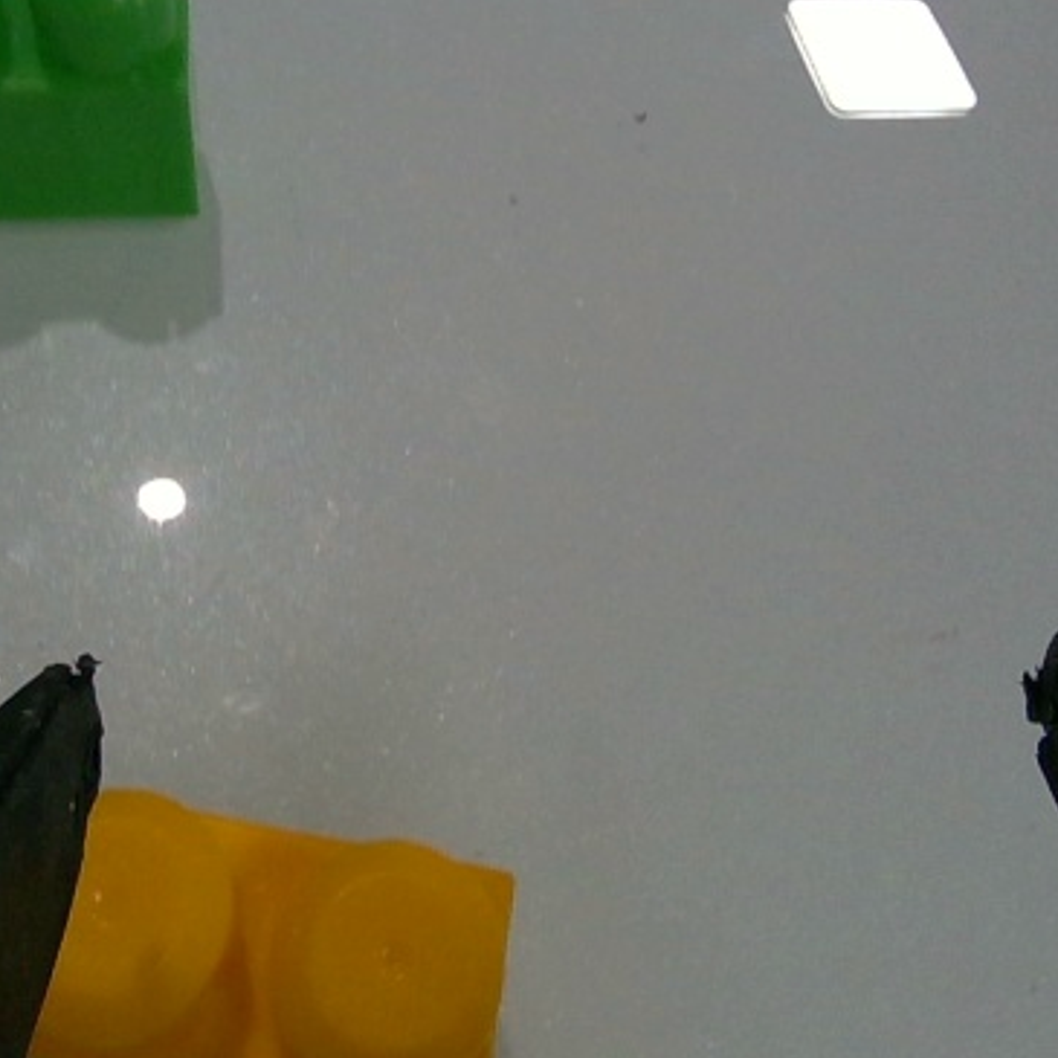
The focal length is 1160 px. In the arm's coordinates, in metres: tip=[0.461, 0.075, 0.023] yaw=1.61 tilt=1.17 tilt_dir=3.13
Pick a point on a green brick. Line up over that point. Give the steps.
Green brick: pixel (21, 79)
Where the gripper would land: (397, 921)
Offset right in the picture ≈ -0.081 m
Offset up in the picture ≈ 0.135 m
Picture right, in the arm's axes = (cos(yaw), sin(yaw)) = (cos(1.61), sin(1.61)) = (-0.039, 0.999)
Picture up, in the arm's axes = (-sin(yaw), cos(yaw)) = (-0.999, -0.039)
Move = offset right × picture right + offset up × picture up = -0.081 × (-0.039, 0.999) + 0.135 × (-0.999, -0.039) = (-0.132, -0.086) m
Goal = tip + move = (0.461, 0.075) + (-0.132, -0.086) = (0.329, -0.011) m
Distance to move = √((-0.132)² + (-0.086)²) = 0.158 m
Lined up already (within 0.02 m)? 0.158 ≥ 0.02, so no
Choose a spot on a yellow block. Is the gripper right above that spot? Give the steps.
Yellow block: pixel (273, 966)
Where the gripper would land: (397, 921)
Offset right in the picture ≈ -0.020 m
Offset up in the picture ≈ -0.017 m
Picture right, in the arm's axes = (cos(yaw), sin(yaw)) = (cos(1.61), sin(1.61)) = (-0.039, 0.999)
Picture up, in the arm's axes = (-sin(yaw), cos(yaw)) = (-0.999, -0.039)
Move = offset right × picture right + offset up × picture up = -0.020 × (-0.039, 0.999) + (-0.017) × (-0.999, -0.039) = (0.018, -0.019) m
Goal = tip + move = (0.461, 0.075) + (0.018, -0.019) = (0.479, 0.056) m
Distance to move = √(0.018² + (-0.019)²) = 0.026 m
Lined up (within 0.02 m)? 0.026 ≥ 0.02, so no
